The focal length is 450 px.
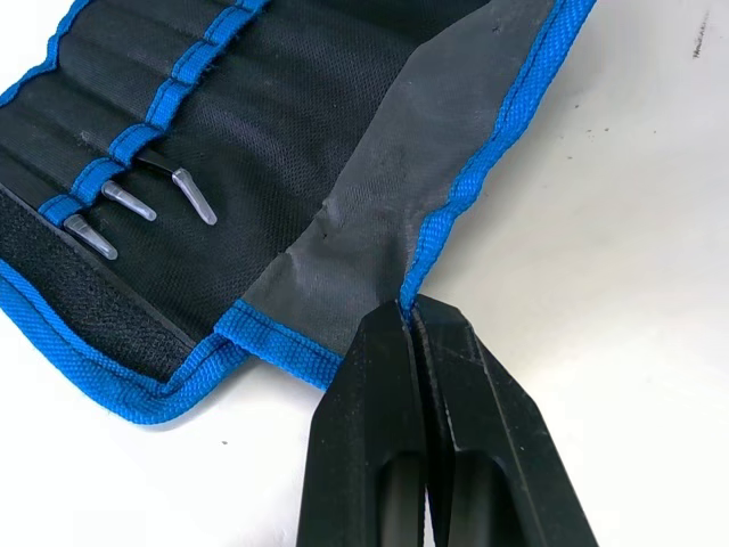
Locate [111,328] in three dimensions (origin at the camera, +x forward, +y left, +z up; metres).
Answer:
(0.128, 0.073, -0.016)

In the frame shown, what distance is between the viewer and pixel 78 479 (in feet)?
0.39

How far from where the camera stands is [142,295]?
0.13 meters

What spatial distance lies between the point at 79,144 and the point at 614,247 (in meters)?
0.18

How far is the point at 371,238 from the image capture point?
0.392ft

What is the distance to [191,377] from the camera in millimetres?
117

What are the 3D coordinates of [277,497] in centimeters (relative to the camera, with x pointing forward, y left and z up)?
(10.9, 2.1, -5.5)

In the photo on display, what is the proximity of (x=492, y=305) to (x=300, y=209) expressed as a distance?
61mm

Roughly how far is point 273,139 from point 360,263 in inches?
2.30

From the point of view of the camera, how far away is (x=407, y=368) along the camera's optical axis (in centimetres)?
6.8

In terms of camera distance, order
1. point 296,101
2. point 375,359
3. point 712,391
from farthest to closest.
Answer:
point 296,101
point 712,391
point 375,359

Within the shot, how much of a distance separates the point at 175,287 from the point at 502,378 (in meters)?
0.10

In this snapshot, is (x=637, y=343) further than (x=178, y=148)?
No

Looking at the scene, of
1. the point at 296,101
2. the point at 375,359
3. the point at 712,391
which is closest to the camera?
the point at 375,359

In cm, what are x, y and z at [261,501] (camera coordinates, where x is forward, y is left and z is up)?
(10.9, 2.5, -5.6)

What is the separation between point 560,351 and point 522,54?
0.07m

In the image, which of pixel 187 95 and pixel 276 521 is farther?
pixel 187 95

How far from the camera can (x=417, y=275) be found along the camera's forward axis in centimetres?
9.7

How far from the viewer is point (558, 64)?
10.8 cm

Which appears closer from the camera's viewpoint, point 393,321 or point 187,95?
point 393,321

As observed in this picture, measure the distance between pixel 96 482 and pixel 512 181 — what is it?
5.41 inches

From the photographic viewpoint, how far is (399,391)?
64mm

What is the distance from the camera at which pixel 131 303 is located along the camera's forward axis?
0.13 metres
